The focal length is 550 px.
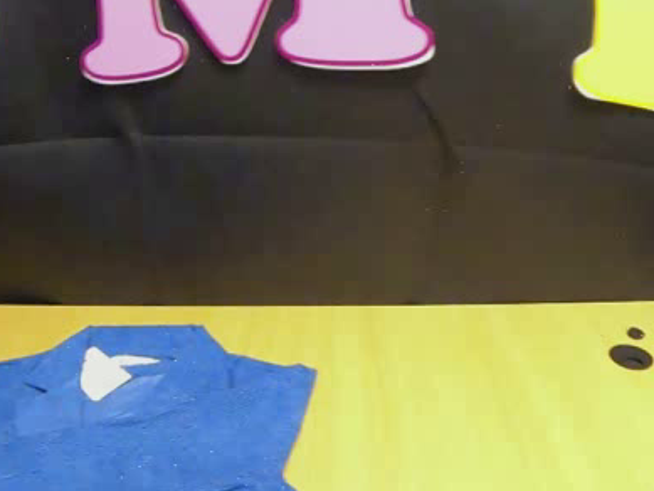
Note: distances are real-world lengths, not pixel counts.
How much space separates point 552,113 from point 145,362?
1.781 feet

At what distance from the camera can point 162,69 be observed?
52.2cm

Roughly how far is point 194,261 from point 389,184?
0.263 m

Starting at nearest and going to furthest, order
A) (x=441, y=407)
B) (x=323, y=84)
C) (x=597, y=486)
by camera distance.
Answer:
(x=597, y=486) → (x=441, y=407) → (x=323, y=84)

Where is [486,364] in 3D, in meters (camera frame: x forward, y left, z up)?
(0.550, -0.176, -0.138)

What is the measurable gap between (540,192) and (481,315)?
18.9 cm

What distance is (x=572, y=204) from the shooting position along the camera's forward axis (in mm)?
595

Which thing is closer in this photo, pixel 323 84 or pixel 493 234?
pixel 323 84

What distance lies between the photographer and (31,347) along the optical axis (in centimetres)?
58.8

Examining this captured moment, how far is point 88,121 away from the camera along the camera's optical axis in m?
0.551

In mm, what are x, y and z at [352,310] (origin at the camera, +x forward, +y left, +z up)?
(680, -33, -92)

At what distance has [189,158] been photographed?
579mm

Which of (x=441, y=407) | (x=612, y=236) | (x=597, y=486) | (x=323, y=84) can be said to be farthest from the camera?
(x=612, y=236)

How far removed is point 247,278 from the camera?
66.8cm

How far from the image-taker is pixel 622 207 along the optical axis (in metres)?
0.591

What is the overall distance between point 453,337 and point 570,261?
197 mm

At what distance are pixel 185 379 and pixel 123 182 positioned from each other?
0.889 ft

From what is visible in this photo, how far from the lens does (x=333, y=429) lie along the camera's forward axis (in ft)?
1.478

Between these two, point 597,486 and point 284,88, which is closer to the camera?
point 597,486

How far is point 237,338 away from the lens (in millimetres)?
616

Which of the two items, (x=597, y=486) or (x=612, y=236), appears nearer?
(x=597, y=486)

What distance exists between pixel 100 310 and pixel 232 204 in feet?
0.876

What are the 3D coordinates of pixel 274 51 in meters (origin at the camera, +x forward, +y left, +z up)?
(0.513, 0.045, 0.225)
